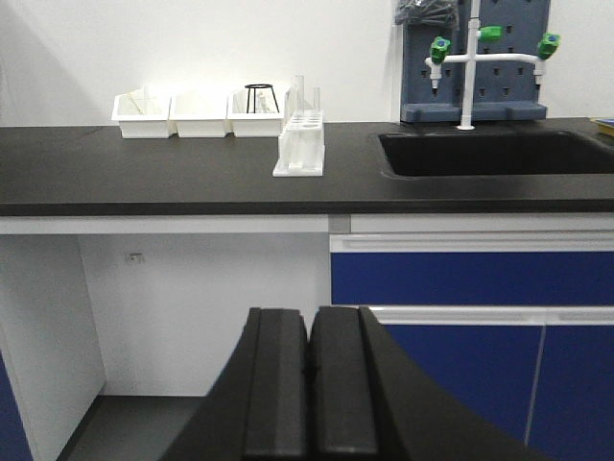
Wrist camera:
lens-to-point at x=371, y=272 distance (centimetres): 85.5
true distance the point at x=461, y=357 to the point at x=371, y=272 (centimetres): 24.6
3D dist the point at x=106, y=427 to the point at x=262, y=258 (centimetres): 66.4
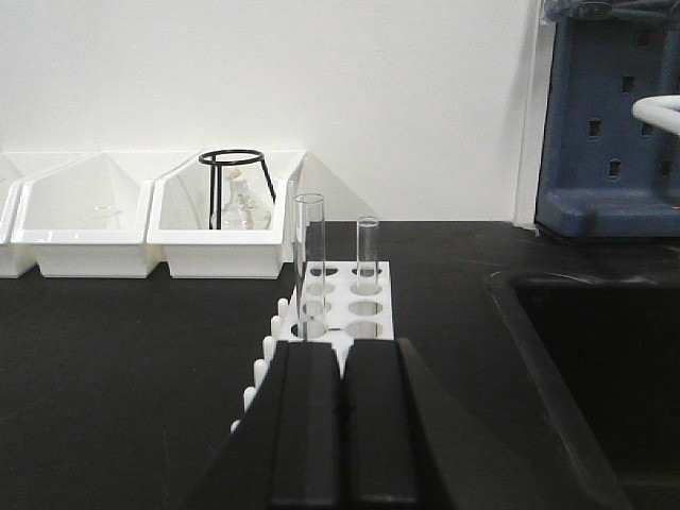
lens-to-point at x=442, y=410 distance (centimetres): 8.8
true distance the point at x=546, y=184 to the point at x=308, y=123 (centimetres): 34.8
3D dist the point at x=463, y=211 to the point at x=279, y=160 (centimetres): 28.6
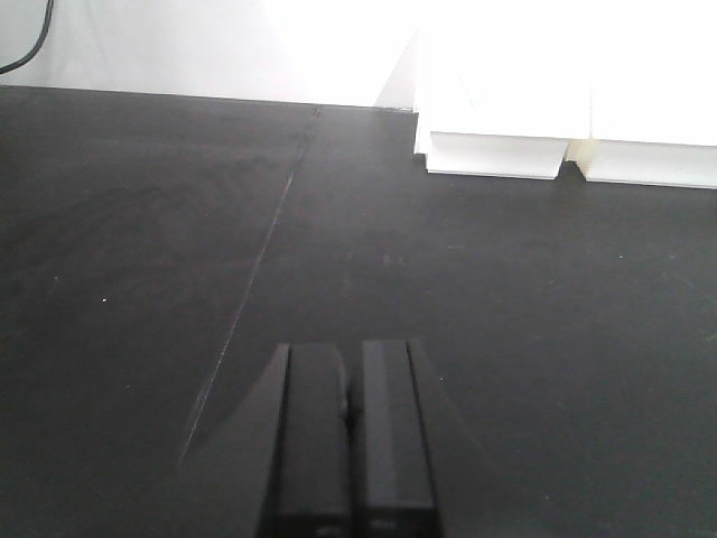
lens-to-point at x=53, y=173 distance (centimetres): 55.0
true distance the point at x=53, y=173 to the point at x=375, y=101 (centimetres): 40.3
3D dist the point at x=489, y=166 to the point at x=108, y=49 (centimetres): 53.1
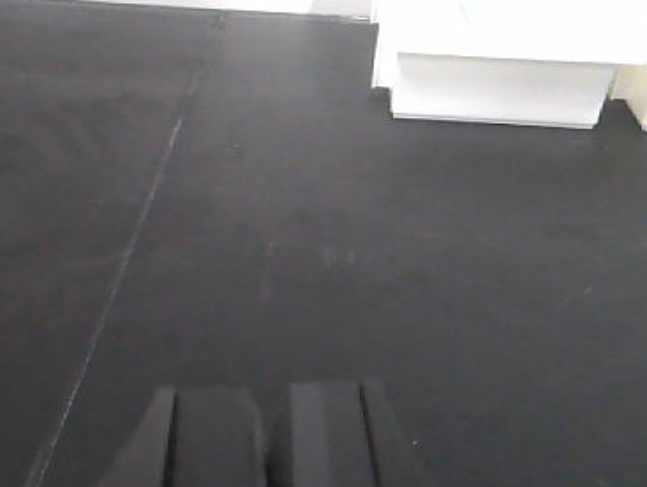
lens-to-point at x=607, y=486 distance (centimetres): 32.1
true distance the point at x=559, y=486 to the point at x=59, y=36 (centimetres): 52.2
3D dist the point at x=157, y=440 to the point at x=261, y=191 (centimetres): 39.1
